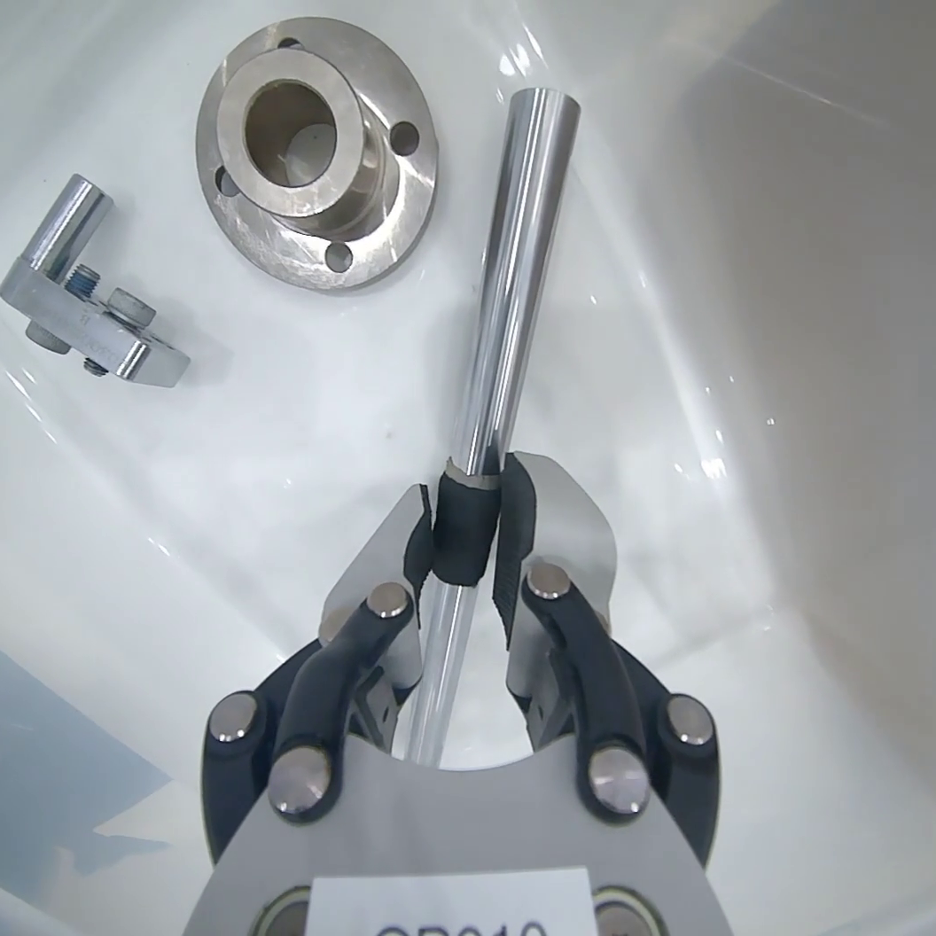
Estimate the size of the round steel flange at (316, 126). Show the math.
Actual span ≈ 6.2 cm
Endpoints: (316, 18), (316, 288)
Apparent span = 288 - 18 = 270 px
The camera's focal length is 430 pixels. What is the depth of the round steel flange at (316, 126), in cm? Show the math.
Depth = focal length × actual span / apparent span = 430 × 6.2 / 270 = 9.9 cm
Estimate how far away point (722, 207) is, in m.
0.109
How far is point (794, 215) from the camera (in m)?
0.109
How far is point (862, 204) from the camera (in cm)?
10.7
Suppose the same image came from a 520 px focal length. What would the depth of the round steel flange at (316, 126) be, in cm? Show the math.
Depth = focal length × actual span / apparent span = 520 × 6.2 / 270 = 11.9 cm
